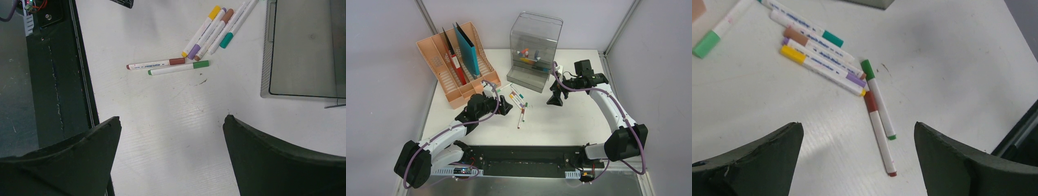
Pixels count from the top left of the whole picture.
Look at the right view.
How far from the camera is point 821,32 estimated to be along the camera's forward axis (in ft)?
0.897

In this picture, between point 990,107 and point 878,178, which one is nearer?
point 878,178

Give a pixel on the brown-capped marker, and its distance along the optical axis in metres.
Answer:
(880, 132), 0.281 metres

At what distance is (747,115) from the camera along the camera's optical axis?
216 millimetres

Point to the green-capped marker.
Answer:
[878, 99]

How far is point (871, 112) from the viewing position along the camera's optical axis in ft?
0.928

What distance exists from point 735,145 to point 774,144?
5.54 inches

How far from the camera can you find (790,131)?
124 millimetres

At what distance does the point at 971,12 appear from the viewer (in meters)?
0.474

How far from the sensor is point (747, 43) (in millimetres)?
235

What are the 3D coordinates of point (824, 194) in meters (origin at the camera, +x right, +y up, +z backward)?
(-0.048, -0.113, -0.232)

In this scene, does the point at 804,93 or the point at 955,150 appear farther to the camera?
the point at 804,93

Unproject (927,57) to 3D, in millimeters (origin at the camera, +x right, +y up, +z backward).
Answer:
(114, 73, -368)

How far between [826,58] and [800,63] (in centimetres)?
3.6

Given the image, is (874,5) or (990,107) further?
(990,107)

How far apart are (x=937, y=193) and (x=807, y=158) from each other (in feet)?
0.551

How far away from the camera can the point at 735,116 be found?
8.31 inches

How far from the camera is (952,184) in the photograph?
89 millimetres

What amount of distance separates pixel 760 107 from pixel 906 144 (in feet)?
0.677
